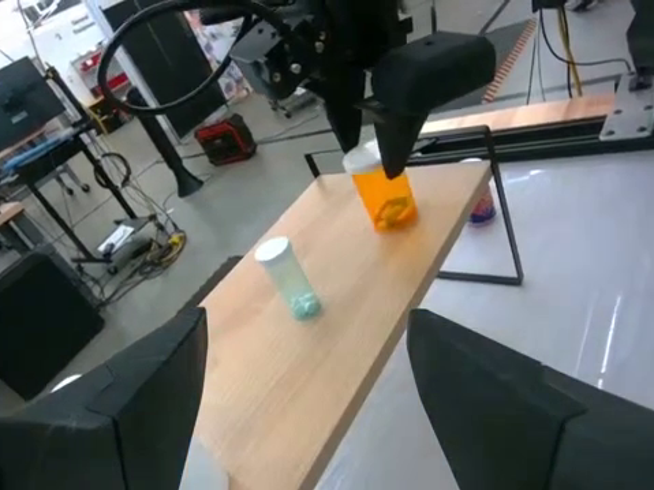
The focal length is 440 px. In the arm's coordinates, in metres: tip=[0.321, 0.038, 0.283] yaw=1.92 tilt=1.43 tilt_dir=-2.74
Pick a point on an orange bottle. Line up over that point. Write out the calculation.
Orange bottle: pixel (388, 198)
Spot straight below the gripper: below the picture
Error right in the picture ≈ 0.056 m
Error up in the picture ≈ 0.249 m
Picture right, in the arm's axes = (cos(yaw), sin(yaw)) = (cos(1.92), sin(1.92)) = (-0.342, 0.940)
Picture up, in the arm's axes = (-sin(yaw), cos(yaw)) = (-0.940, -0.342)
Move = error right * picture right + error up * picture up = 0.056 * (-0.342, 0.940) + 0.249 * (-0.940, -0.342) = (-0.253, -0.033) m
New position = tip + move = (0.321, 0.038) + (-0.253, -0.033) = (0.068, 0.005) m
Length of the move = sqrt((-0.253)^2 + (-0.033)^2) = 0.255 m
Already lined up (within 0.02 m)? 0.255 >= 0.02, so no
